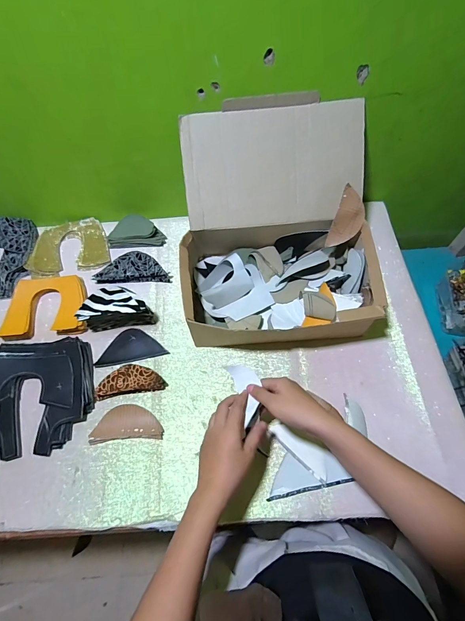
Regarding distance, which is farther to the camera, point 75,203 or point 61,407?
point 75,203

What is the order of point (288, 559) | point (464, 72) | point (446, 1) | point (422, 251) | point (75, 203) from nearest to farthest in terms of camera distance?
point (288, 559)
point (446, 1)
point (464, 72)
point (75, 203)
point (422, 251)

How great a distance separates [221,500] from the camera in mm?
375

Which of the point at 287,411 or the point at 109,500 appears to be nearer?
the point at 287,411

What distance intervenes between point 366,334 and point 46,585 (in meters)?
1.228

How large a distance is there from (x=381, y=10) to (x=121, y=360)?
672 mm

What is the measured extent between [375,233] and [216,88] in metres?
0.414

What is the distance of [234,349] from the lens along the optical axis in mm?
589

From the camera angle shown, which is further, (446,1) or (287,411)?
(446,1)

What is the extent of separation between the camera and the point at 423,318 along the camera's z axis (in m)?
0.578

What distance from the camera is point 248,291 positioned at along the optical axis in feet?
1.963

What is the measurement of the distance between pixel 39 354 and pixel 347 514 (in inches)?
22.28

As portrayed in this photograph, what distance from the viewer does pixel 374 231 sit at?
0.673 m

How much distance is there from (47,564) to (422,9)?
160.6cm

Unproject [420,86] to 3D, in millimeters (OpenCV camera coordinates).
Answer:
(320, -380, 540)

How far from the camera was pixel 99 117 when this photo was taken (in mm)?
561

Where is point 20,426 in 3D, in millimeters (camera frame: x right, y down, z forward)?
(-356, 195, 534)

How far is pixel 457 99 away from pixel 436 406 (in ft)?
1.736

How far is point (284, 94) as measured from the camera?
1.697ft

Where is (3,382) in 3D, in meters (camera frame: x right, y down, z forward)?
(-0.391, 0.123, 0.542)

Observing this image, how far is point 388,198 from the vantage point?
70.5cm

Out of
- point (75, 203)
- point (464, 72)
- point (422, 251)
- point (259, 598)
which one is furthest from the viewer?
point (422, 251)

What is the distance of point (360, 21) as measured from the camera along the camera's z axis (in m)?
0.449
